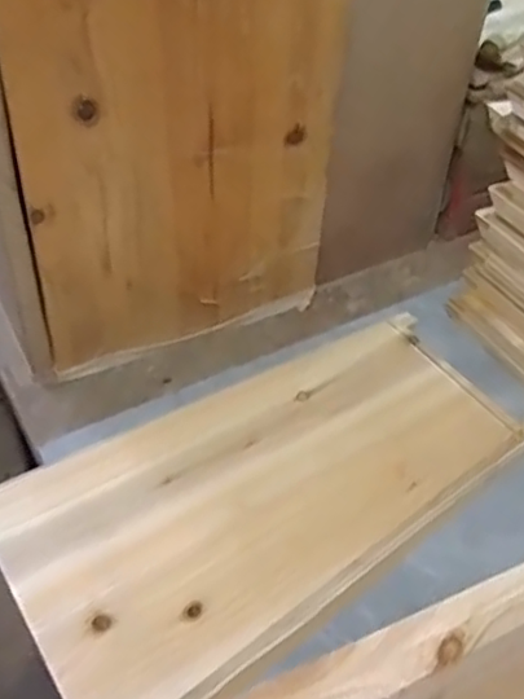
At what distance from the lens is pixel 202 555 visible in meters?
0.577

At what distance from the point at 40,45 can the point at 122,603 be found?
0.397 metres

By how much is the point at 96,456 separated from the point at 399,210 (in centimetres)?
42.1

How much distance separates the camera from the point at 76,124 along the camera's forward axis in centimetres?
56.1

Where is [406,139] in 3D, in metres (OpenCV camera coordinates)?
(0.149, -0.216, 0.741)

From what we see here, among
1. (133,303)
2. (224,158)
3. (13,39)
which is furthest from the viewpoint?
(133,303)

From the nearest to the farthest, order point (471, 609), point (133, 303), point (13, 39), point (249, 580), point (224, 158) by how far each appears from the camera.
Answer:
point (471, 609), point (13, 39), point (249, 580), point (224, 158), point (133, 303)

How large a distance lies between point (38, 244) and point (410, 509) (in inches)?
14.84

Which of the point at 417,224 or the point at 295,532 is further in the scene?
the point at 417,224

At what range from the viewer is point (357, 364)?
72.3 cm

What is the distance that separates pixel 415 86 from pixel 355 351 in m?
0.267

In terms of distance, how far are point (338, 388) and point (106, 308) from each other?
0.230m

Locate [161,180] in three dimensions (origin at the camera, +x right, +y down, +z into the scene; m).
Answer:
(-0.086, -0.144, 0.627)

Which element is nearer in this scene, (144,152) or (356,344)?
(144,152)

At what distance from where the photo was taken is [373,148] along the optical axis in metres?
0.726

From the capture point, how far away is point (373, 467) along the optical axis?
25.18 inches

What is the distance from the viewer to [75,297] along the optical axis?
2.226ft

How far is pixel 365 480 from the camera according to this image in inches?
24.83

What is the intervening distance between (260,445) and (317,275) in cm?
25.3

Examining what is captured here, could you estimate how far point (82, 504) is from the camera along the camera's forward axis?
607mm

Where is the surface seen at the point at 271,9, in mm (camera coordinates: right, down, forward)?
(7, -267, 566)

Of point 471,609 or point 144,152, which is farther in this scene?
point 144,152

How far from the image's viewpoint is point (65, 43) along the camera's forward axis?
0.514 m
